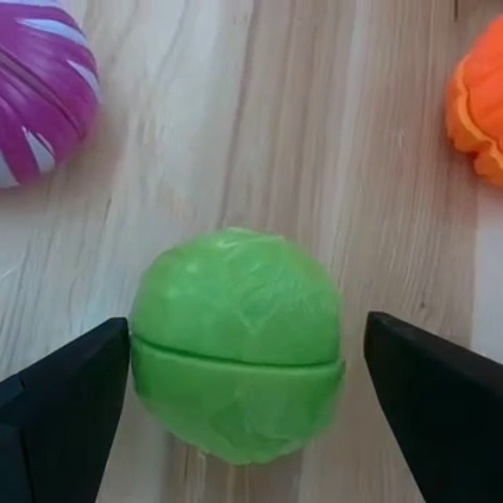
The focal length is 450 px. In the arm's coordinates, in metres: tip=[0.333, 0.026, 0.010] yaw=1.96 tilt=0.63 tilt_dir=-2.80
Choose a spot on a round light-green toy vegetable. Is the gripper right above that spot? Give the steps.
Round light-green toy vegetable: pixel (236, 343)
Going straight down, the gripper lands at: (245, 335)
Gap right in the image ≈ -0.004 m
Gap up in the image ≈ -0.004 m
Image right, in the arm's axes = (cos(yaw), sin(yaw)) = (cos(1.96), sin(1.96)) = (-0.379, 0.925)
Image up, in the arm's axes = (-sin(yaw), cos(yaw)) = (-0.925, -0.379)
Move = gap right × image right + gap up × image up = -0.004 × (-0.379, 0.925) + (-0.004) × (-0.925, -0.379) = (0.005, -0.002) m
New position = tip + move = (0.333, 0.026) + (0.005, -0.002) = (0.338, 0.024) m
Distance to move = √(0.005² + (-0.002)²) = 0.005 m
Lined up (within 0.02 m)? 0.005 < 0.02, so yes
